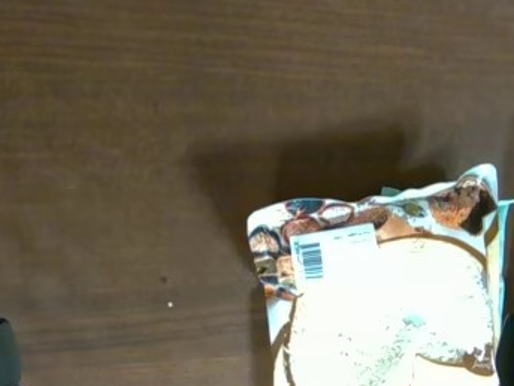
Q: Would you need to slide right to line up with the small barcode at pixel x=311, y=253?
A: Yes
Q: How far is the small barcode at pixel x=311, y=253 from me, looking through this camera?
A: 27.9 cm
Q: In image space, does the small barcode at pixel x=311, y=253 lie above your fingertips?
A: Yes
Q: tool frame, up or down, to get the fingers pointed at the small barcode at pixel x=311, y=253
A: Down
